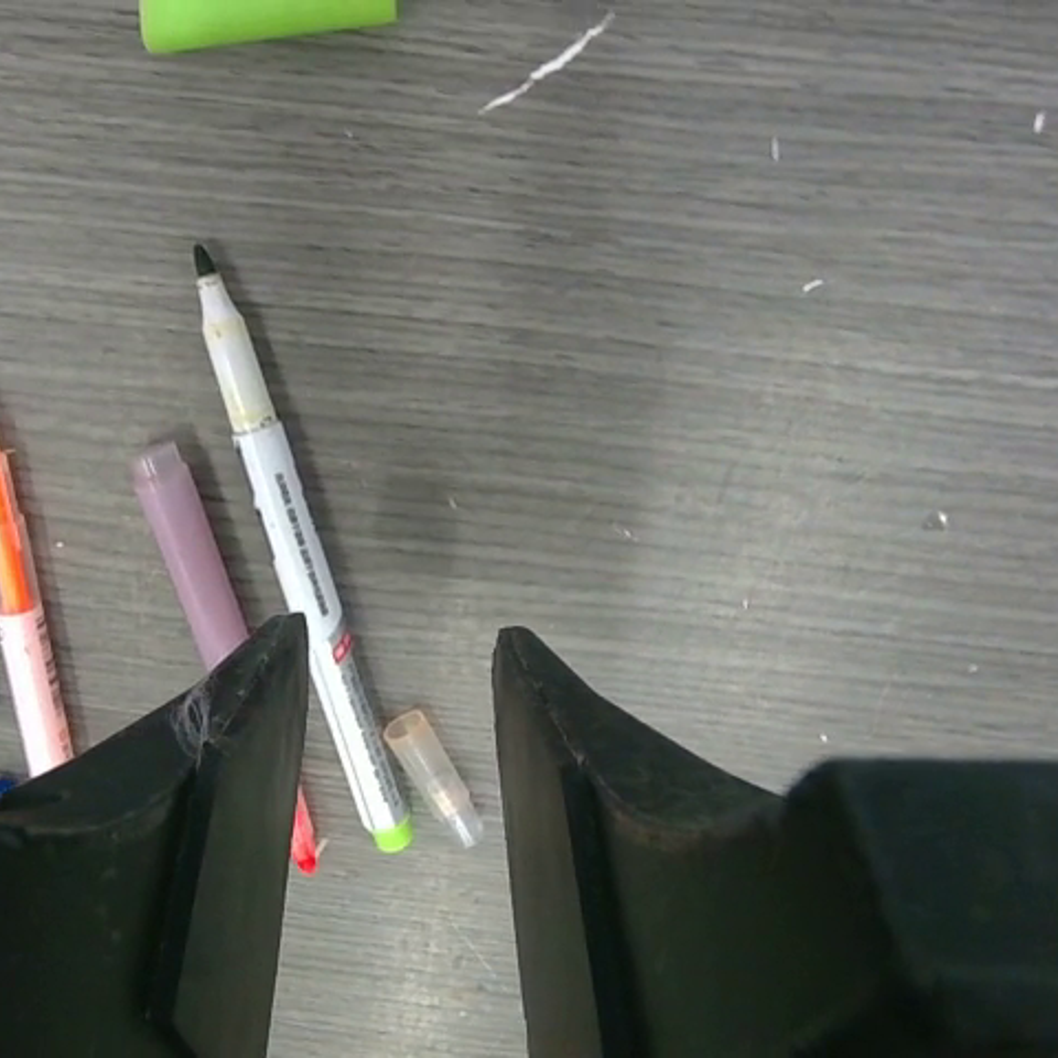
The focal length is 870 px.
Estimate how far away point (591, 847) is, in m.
0.066
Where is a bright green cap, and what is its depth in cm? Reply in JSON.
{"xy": [395, 838], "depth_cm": 19.3}
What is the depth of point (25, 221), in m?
0.161
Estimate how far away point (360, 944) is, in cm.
21.6
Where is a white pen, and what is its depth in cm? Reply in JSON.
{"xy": [258, 435], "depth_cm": 16.3}
